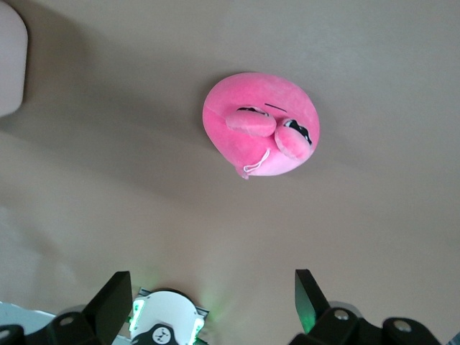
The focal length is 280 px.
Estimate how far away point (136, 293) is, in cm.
71.1
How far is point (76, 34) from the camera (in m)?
0.476
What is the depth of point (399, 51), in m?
0.445
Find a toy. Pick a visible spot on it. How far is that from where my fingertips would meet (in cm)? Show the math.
Where the fingertips would meet: at (213, 274), depth ≈ 16.4 cm
Toy: at (261, 121), depth ≈ 32.4 cm
Forward = object depth - fingertip depth = 32.4 - 16.4 = 16.0 cm
Right of the fingertips ≈ 4.5 cm
Down from the fingertips ≈ -12.0 cm
Distance = √(forward² + right² + down²) = √(16.0² + 4.5² + (-12.0)²) = 20.5 cm
